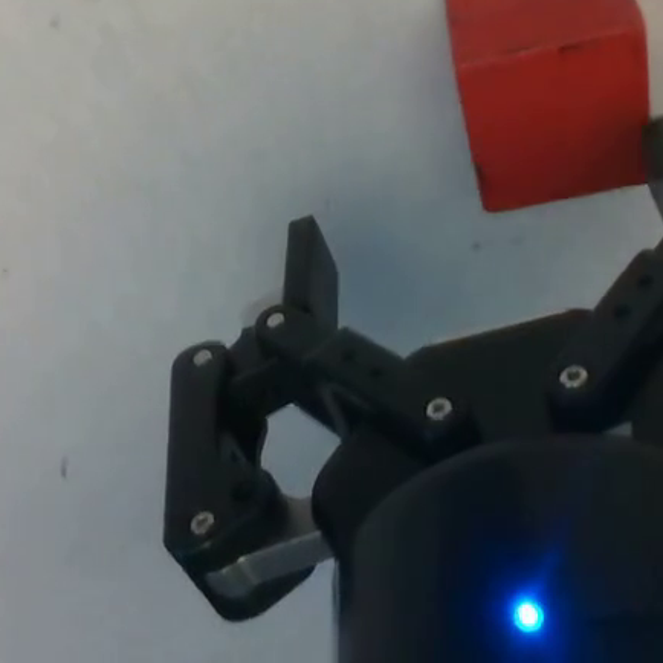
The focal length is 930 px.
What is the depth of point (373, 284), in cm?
35.8
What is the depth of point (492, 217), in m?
0.336
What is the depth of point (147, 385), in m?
0.399
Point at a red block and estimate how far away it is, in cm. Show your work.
Location: (550, 77)
Edge pixels: (461, 97), (646, 59)
Apparent span = √((646 − 461)² + (97 − 59)²) = 189 px
Actual span ≈ 4.7 cm
Distance from the camera = focal length × actual span / apparent span = 930 × 4.7 / 189 = 23.1 cm
